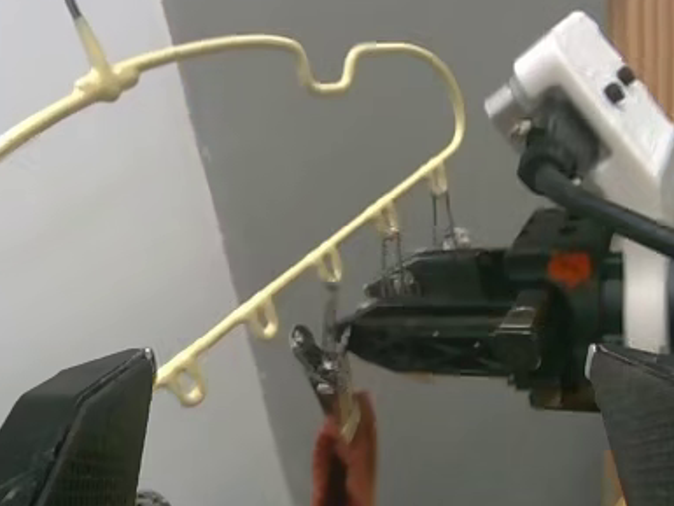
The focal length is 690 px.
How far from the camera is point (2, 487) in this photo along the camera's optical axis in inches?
2.50

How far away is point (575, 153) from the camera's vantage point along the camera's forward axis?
0.603ft

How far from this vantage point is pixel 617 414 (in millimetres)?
101

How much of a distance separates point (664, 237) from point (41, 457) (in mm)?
134

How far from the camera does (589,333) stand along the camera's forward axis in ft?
0.67

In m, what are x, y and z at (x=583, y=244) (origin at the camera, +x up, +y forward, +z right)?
(0.003, 0.202, 0.071)

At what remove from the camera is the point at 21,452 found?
2.67 inches

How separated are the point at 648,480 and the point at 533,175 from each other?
0.10 meters

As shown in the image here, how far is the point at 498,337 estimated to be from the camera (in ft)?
0.66

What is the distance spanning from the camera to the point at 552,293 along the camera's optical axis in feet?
0.68

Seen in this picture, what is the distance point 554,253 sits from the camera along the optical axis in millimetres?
202

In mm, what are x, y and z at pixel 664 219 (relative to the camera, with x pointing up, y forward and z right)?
(9, 193, 90)

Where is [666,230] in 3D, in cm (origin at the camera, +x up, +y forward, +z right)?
(0.5, 15.2, 7.1)

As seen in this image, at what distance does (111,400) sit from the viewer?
0.275 feet

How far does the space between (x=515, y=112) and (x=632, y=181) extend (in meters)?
0.04

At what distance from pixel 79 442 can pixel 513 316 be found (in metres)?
0.15
